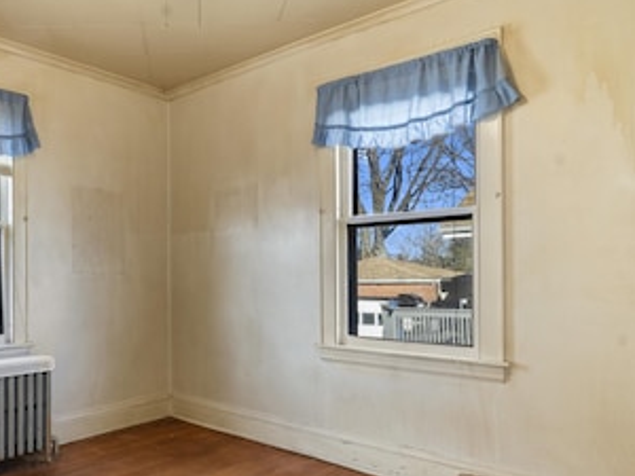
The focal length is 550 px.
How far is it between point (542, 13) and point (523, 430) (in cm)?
214

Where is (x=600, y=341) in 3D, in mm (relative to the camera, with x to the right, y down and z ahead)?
(1262, 500, 3035)

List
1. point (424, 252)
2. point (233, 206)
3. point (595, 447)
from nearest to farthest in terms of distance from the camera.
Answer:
point (595, 447)
point (424, 252)
point (233, 206)

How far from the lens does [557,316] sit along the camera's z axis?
313cm

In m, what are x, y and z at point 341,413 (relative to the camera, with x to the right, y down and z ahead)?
(0.11, 1.14, 3.69)

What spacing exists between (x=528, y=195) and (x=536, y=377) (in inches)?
36.8

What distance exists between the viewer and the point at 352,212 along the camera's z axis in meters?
3.81

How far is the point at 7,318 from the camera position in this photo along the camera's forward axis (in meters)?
3.35

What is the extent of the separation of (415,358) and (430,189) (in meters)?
1.01

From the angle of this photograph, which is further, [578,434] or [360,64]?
[360,64]

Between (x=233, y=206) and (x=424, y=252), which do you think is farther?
(x=233, y=206)

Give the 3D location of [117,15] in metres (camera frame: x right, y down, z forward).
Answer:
(-1.25, -1.38, 3.21)

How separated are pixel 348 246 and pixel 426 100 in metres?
1.01

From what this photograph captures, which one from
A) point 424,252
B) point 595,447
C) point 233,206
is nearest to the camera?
point 595,447

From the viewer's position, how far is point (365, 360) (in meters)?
3.61

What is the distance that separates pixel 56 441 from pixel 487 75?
345 centimetres

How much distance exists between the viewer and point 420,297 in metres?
3.58

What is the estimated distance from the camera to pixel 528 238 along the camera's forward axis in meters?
3.22

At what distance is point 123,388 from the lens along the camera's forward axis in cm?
411

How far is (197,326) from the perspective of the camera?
4383 mm

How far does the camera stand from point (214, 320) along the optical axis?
4288mm

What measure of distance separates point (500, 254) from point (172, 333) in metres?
2.62
